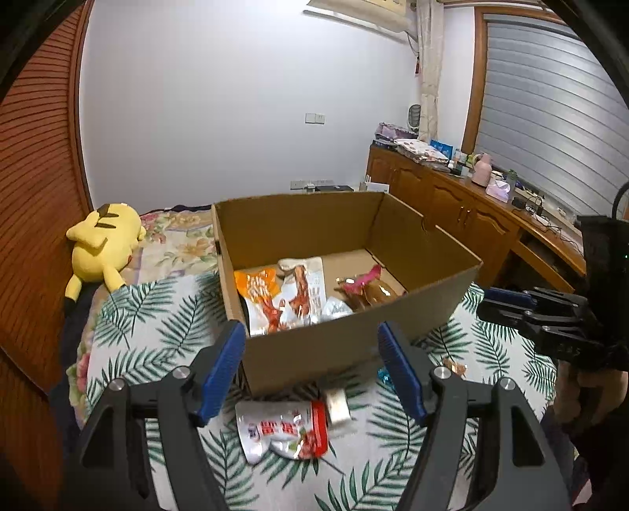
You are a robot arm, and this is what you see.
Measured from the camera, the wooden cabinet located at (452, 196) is 1.385 m away.
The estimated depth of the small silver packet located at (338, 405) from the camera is 0.214 m.
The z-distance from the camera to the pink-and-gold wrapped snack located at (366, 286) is 0.332 m.
